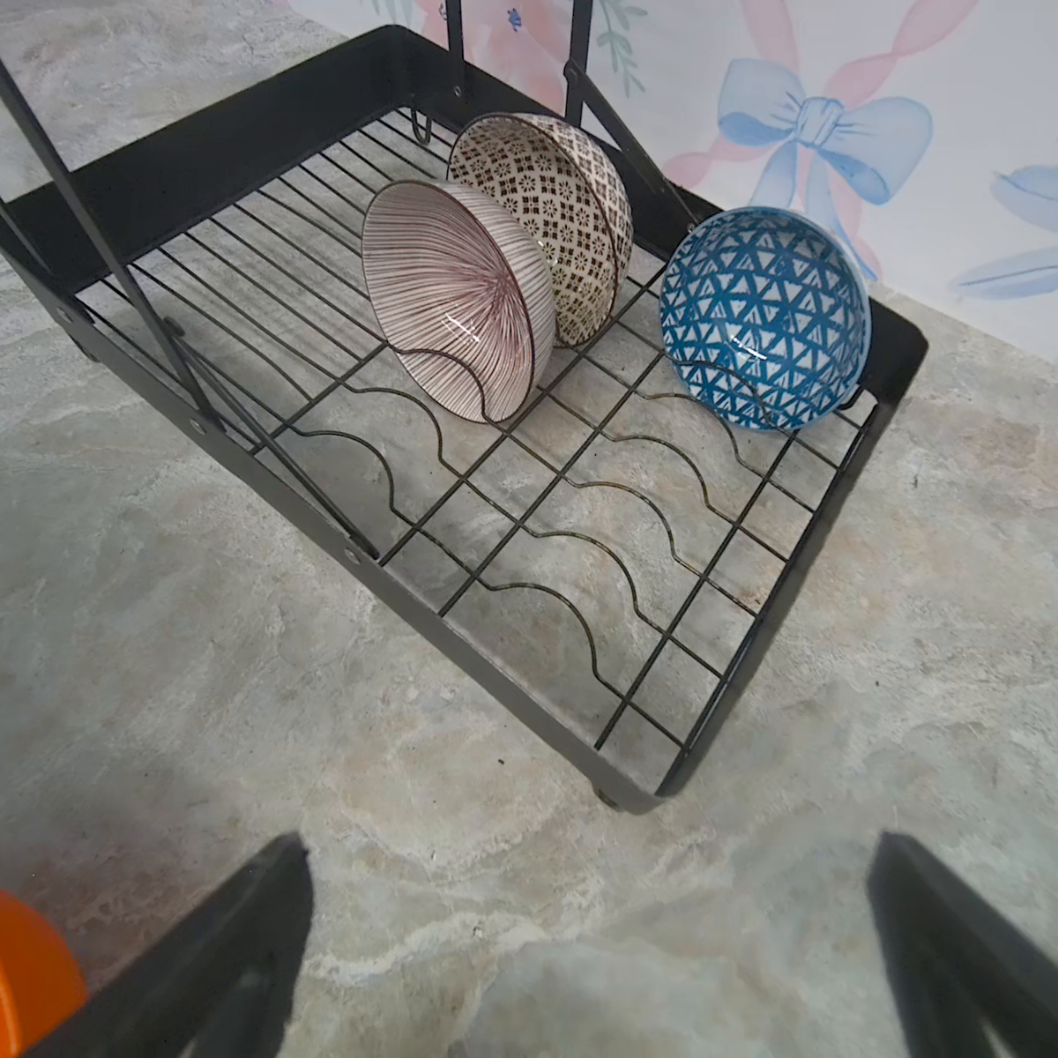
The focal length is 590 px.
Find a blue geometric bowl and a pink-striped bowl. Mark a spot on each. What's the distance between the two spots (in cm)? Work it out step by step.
Blue geometric bowl: at (764, 292), depth ~ 35.1 cm
Pink-striped bowl: at (453, 262), depth ~ 32.8 cm
Offset across the image ~ 17.9 cm
Depth offset = 35.1 - 32.8 = 2.3 cm
Total distance = sqrt(offset across the image**2 + depth offset**2) = sqrt(17.9**2 + 2.3**2) = 18.0 cm
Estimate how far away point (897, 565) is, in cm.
34.2
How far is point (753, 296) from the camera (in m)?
0.356
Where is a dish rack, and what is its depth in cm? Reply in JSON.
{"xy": [594, 541], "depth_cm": 30.8}
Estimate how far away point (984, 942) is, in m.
0.068
